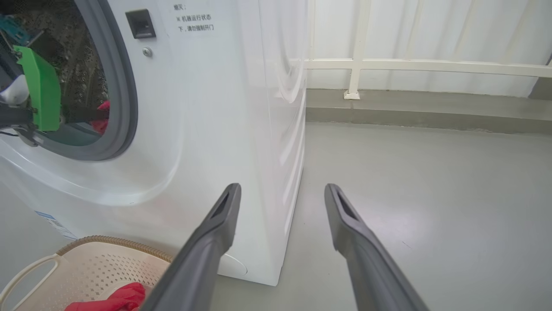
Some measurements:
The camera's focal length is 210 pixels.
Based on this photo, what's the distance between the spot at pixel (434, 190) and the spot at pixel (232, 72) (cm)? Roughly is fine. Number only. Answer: 67
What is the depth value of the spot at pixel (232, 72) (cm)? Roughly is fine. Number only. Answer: 16
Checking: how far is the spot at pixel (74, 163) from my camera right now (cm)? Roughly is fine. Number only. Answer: 33
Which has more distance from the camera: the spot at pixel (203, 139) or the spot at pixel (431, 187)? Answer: spot at pixel (431, 187)
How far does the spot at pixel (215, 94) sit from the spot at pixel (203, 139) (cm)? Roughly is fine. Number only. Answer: 5
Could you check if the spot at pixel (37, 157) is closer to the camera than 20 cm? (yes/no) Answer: No
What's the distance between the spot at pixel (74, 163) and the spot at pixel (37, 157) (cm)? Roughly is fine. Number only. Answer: 8
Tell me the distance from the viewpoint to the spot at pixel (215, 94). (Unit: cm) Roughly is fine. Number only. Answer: 17
